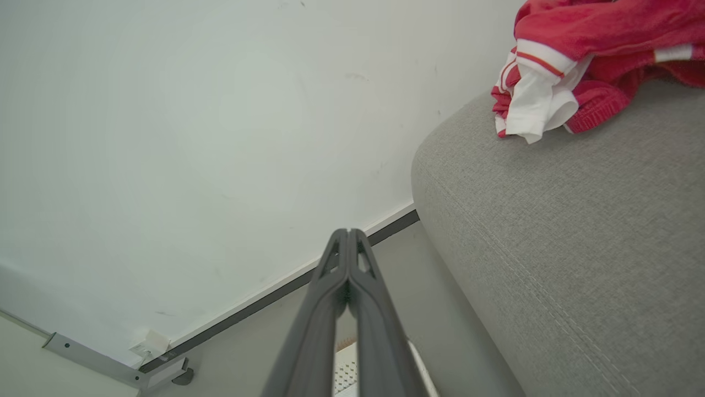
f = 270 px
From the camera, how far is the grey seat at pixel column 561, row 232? 7.8 inches
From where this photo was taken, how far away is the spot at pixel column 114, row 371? 30.7 inches
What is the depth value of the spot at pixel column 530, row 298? 8.0 inches
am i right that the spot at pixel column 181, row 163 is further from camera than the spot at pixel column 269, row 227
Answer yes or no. no
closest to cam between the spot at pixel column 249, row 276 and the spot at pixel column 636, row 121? the spot at pixel column 636, row 121
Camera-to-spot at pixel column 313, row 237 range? 31.4 inches
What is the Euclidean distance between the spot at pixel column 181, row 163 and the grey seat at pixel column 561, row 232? 28.6 inches
